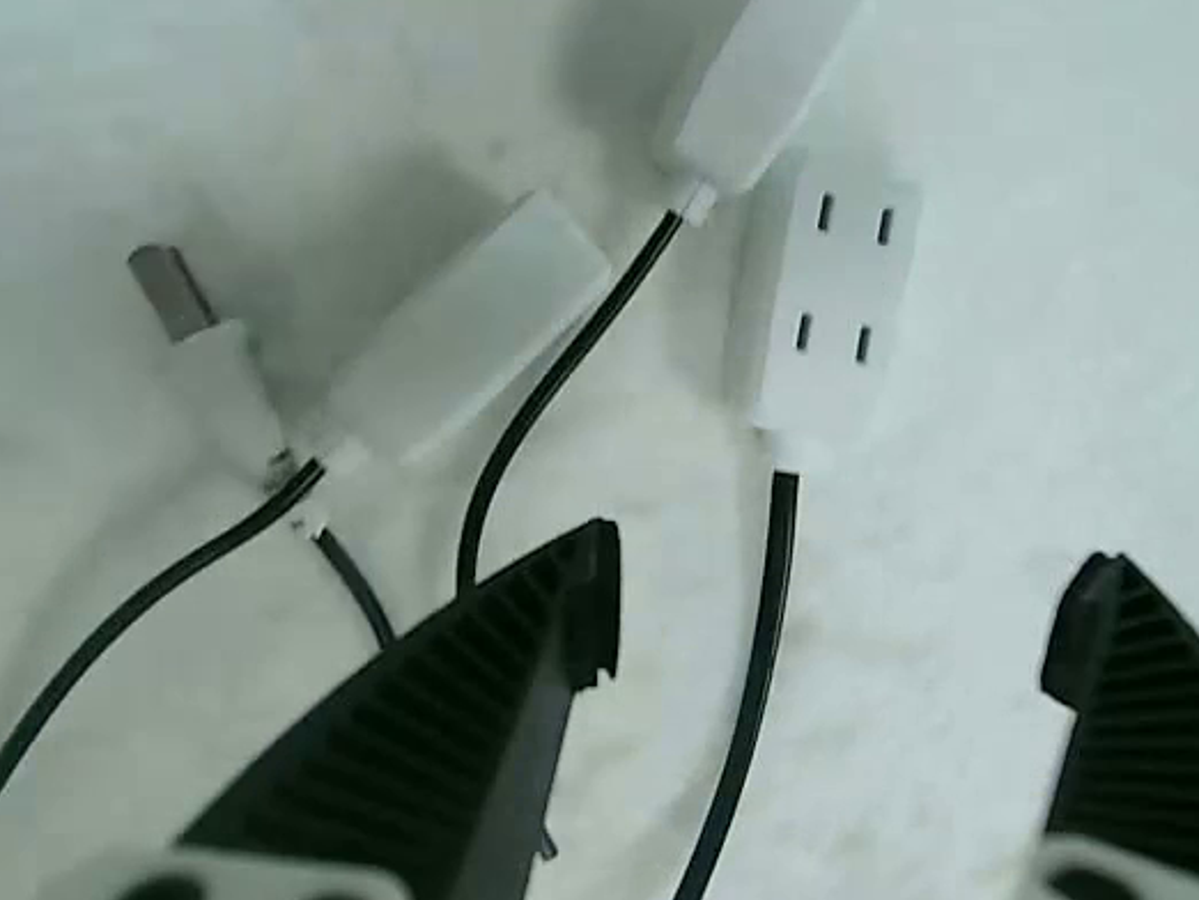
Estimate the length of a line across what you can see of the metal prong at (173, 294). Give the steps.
Real span ≈ 1.8 cm
Endpoints: (147, 247), (197, 335)
Span in pixels = √((197 - 147)² + (335 - 247)²) = 101 px
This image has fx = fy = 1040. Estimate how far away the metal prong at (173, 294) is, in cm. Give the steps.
Distance = focal length · real span / span in pixels = 1040 · 1.8 / 101 = 18.5 cm
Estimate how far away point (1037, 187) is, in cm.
24.3
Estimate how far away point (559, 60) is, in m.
0.221
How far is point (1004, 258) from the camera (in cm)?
24.0
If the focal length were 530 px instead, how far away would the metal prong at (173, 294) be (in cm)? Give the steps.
Distance = focal length · real span / span in pixels = 530 · 1.8 / 101 = 9.4 cm
